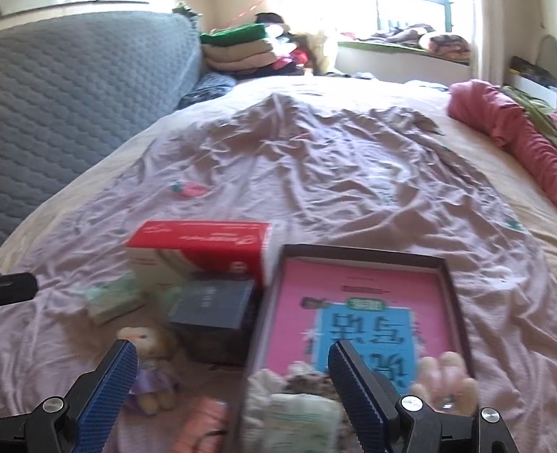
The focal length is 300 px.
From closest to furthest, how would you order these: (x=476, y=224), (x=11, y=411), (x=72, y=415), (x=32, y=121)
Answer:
(x=72, y=415) < (x=11, y=411) < (x=476, y=224) < (x=32, y=121)

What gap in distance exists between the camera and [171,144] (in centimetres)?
72.9

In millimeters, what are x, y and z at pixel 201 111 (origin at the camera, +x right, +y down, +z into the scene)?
(-296, -476, 1116)

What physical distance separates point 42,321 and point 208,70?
5.924 feet

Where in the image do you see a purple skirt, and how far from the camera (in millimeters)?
(148, 380), 238 millimeters

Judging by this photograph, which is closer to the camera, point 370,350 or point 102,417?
point 102,417

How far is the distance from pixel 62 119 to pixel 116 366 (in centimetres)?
91.1

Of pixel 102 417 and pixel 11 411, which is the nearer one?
pixel 102 417

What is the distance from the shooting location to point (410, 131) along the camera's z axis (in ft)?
2.40

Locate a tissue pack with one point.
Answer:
(296, 435)

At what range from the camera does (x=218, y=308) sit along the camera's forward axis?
27.2 centimetres

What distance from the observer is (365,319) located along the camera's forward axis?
1.035 feet

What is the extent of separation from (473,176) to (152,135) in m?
0.97

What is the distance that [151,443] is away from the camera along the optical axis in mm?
203

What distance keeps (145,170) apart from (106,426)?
67.0 cm

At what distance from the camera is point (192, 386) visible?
0.864ft

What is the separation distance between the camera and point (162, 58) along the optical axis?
1.21 metres

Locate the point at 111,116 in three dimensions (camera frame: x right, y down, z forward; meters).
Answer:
(-0.577, -0.419, 0.894)

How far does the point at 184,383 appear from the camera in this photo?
26.6cm
